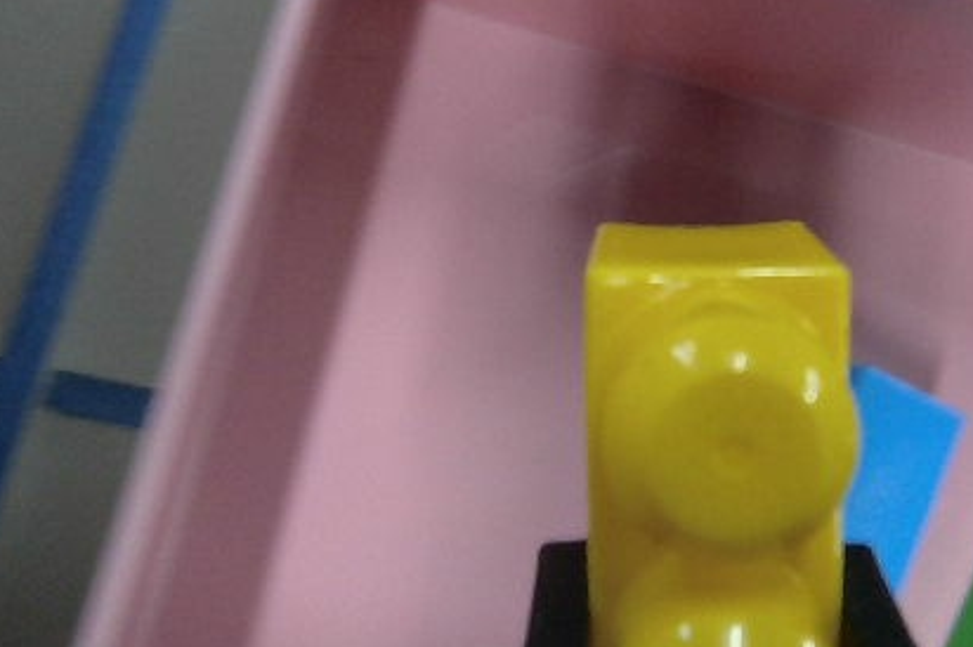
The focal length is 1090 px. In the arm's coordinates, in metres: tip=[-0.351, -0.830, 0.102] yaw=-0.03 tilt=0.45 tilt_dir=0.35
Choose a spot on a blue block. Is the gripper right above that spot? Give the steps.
Blue block: pixel (912, 430)
Going straight down, the gripper lands at: (717, 597)
Offset right in the picture ≈ 0.114 m
Offset up in the picture ≈ 0.000 m
Picture right, in the arm's axes = (cos(yaw), sin(yaw)) = (cos(-0.03), sin(-0.03)) = (1.000, -0.030)
Picture up, in the arm's axes = (-sin(yaw), cos(yaw)) = (0.030, 1.000)
Move = offset right × picture right + offset up × picture up = 0.114 × (1.000, -0.030) + 0.000 × (0.030, 1.000) = (0.114, -0.003) m
New position = tip + move = (-0.351, -0.830) + (0.114, -0.003) = (-0.237, -0.833) m
Length of the move = √(0.114² + (-0.003)²) = 0.114 m
Lined up (within 0.02 m)? 0.114 ≥ 0.02, so no
